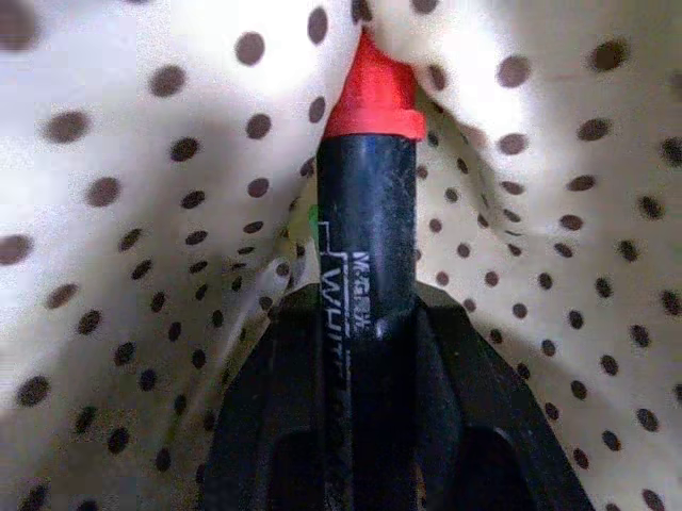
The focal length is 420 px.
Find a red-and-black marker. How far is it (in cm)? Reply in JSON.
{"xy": [366, 157], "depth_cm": 7.6}
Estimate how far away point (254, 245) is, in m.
0.098
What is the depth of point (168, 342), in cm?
9.4
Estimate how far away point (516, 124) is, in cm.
7.0
